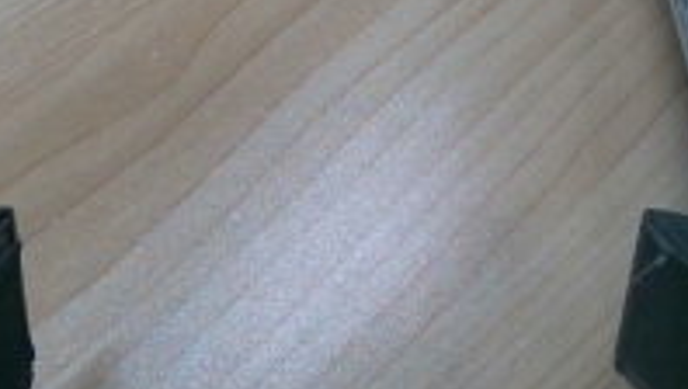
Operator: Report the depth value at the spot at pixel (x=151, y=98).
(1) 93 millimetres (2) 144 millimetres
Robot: 2
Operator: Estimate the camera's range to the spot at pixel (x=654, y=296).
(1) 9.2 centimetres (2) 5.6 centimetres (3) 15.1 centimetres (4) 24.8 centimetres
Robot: 1
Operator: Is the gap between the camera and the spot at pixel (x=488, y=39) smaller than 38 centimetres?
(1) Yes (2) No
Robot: 1
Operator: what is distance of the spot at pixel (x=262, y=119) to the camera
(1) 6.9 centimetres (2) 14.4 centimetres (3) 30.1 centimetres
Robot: 2
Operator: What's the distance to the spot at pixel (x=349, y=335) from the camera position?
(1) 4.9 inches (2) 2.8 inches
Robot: 1
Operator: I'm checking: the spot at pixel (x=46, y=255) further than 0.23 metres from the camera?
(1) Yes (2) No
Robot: 2
